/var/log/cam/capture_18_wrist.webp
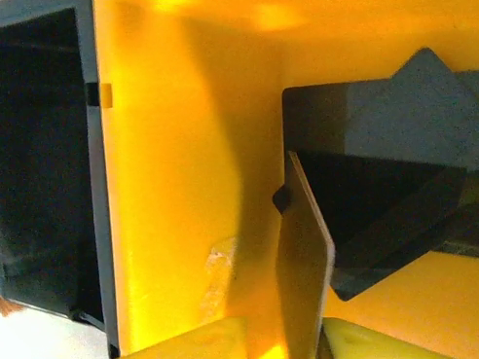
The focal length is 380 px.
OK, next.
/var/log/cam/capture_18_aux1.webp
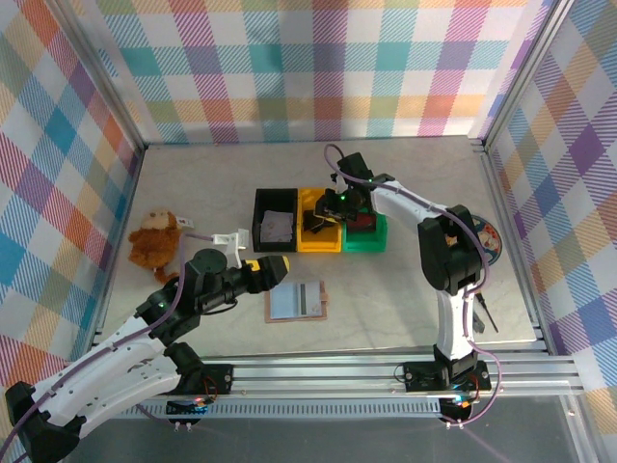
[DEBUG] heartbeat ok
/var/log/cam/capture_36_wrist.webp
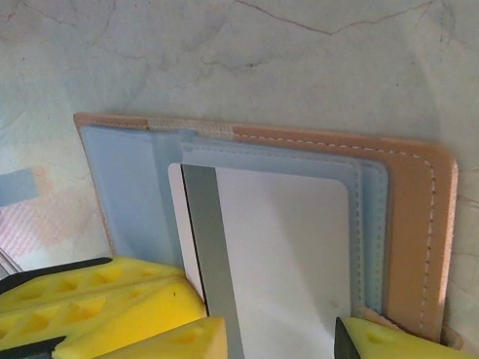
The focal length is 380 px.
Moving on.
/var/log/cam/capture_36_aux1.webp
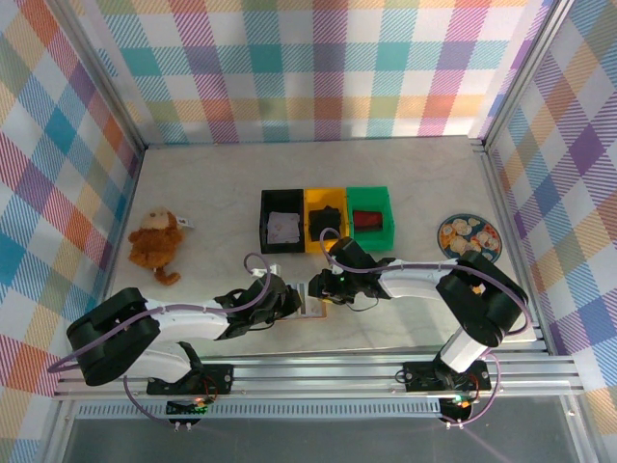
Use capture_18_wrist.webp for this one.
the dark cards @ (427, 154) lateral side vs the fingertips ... Right.
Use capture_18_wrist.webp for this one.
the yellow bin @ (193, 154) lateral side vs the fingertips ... Left.
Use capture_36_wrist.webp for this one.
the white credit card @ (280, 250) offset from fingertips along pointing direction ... 14 mm.
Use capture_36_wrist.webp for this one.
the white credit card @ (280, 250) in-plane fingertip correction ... Left by 0 mm / up by 16 mm.
